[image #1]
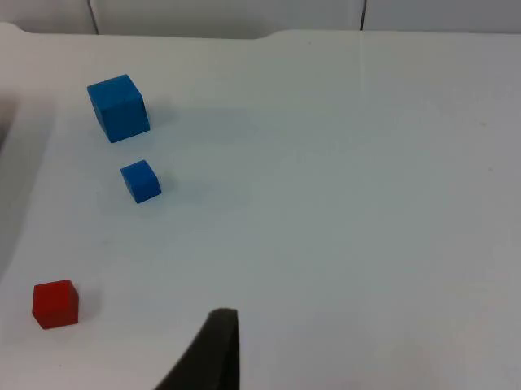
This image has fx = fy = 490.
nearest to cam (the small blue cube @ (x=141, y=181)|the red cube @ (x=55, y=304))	The red cube
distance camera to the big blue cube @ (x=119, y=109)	55.0 centimeters
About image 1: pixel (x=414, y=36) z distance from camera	72.5 centimeters
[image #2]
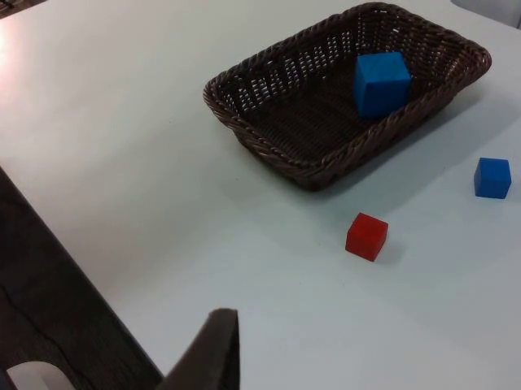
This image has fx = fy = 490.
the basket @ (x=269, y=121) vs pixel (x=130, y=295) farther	The basket @ (x=269, y=121)
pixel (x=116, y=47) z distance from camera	75.1 centimeters
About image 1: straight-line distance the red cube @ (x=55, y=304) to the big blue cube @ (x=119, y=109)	23.4 centimeters
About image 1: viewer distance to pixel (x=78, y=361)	41.0 centimeters
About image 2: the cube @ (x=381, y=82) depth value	54.7 centimeters
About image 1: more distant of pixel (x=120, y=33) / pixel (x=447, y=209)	Pixel (x=120, y=33)
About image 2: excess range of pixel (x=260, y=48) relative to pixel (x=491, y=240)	24.9 centimeters
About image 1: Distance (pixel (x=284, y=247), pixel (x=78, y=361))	20.7 centimeters
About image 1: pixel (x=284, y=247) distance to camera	48.2 centimeters
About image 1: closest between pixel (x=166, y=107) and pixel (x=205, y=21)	Pixel (x=166, y=107)
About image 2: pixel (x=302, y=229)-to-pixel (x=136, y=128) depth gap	12.2 centimeters
